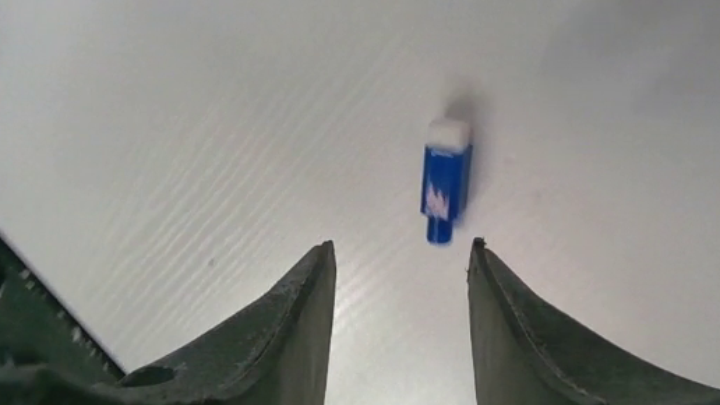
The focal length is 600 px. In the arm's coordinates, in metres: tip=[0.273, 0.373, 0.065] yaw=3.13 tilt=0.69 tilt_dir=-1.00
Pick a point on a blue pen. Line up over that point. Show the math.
Blue pen: at (450, 137)
Spot straight below the gripper: (467, 195)
Gap right in the picture ≈ -0.006 m
Gap up in the picture ≈ 0.019 m
Picture right, in the arm's axes = (cos(yaw), sin(yaw)) = (cos(3.13), sin(3.13)) = (-1.000, 0.012)
Picture up, in the arm's axes = (-sin(yaw), cos(yaw)) = (-0.012, -1.000)
Move = gap right * picture right + gap up * picture up = -0.006 * (-1.000, 0.012) + 0.019 * (-0.012, -1.000) = (0.006, -0.019) m
Target = tip + move = (0.273, 0.373) + (0.006, -0.019) = (0.279, 0.354) m
Length of the move = sqrt(0.006^2 + (-0.019)^2) = 0.01992 m
Lined up before the move (within 0.02 m)? 0.01992 < 0.02, so yes
